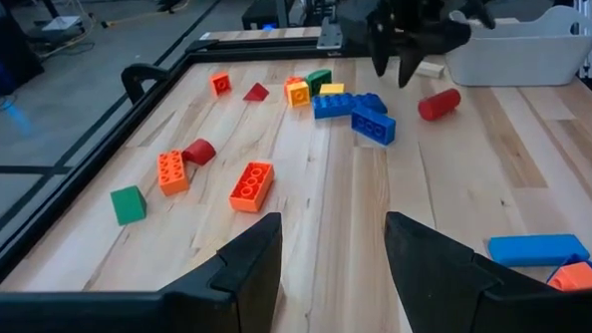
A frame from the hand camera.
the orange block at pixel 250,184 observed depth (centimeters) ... 38
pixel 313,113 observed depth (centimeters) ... 51
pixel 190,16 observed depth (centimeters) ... 424
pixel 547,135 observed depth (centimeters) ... 42
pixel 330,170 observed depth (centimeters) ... 41
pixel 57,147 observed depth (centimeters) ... 222
